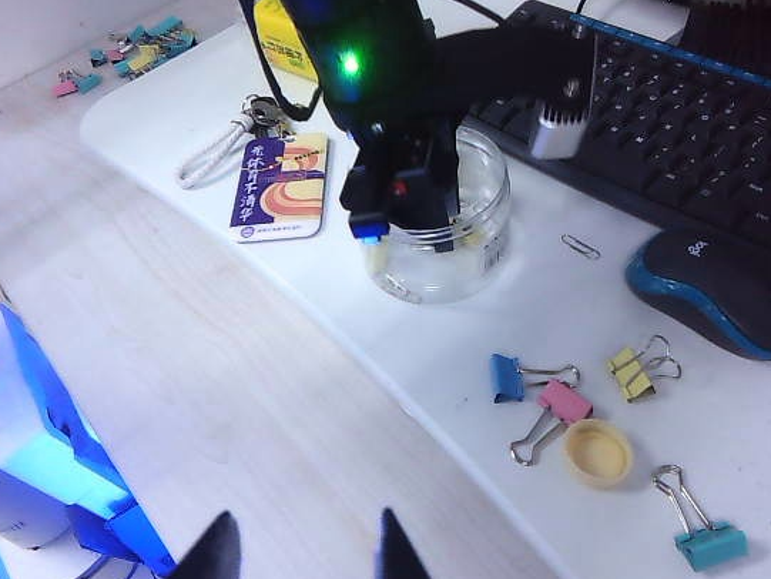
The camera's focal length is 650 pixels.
1. Looking at the image, is the yellow clip @ (633, 372) situated on the gripper's left or right?
Confirmed: right.
2. How far forward is the yellow clip @ (633, 372), measured from the fingertips along where the gripper points?
Approx. 21.0 centimeters.
3. How far does the hand need to go straight ahead to be even with the box @ (448, 236)?
25.2 centimeters along the approach axis.
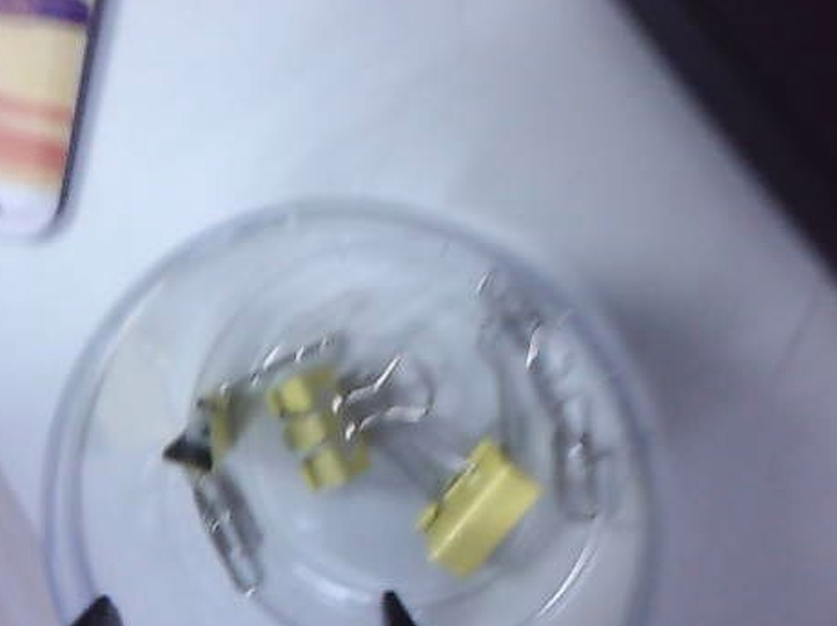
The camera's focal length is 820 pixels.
4. Looking at the image, is the open box @ (126, 345) situated on the gripper's left or right?
Confirmed: left.
5. How far forward is the open box @ (126, 345), measured from the fingertips along where the gripper points?
Approx. 10.5 centimeters.
